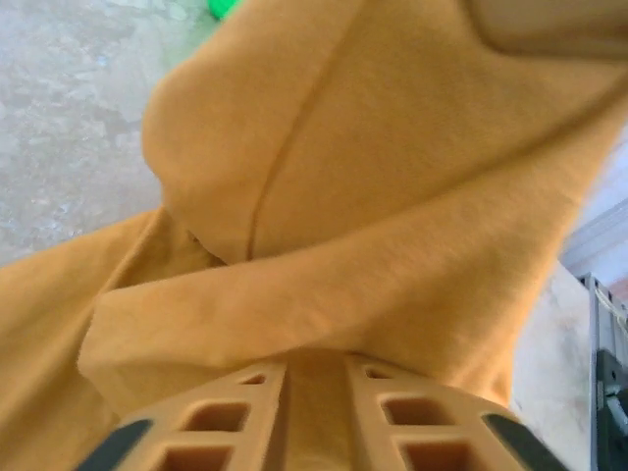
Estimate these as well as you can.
distance camera to point (303, 170): 0.077 meters.
point (317, 211) depth value: 0.081 meters.
point (623, 209) distance from lens: 0.602 meters.
distance from camera to point (76, 315): 0.186 meters.
point (375, 230) depth: 0.073 meters.
camera proximity point (547, 337) vs point (360, 252): Point (360, 252).
point (360, 252) to point (317, 211) straight line: 0.014 meters.
point (375, 230) to point (623, 209) straight line: 0.720 meters.
